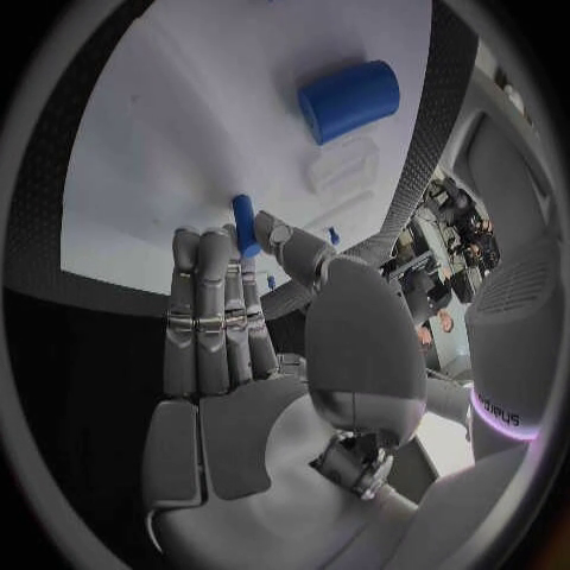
Need to know the nearer one: the surface at column 411, row 238 or the surface at column 380, row 137.
surface at column 380, row 137

Need to know the nearer one: the small blue peg seen at column 242, row 225 or the surface at column 162, row 138.
surface at column 162, row 138

Need to know the nearer one: the surface at column 187, row 176 or the surface at column 369, row 191.
surface at column 187, row 176

Need to know the nearer one: the surface at column 407, row 202 or the surface at column 348, row 203.
surface at column 348, row 203

Measure the straight-line distance from the surface at column 348, row 203 to the surface at column 380, row 137. (in mm) Roughly is fine. Digits only.
81

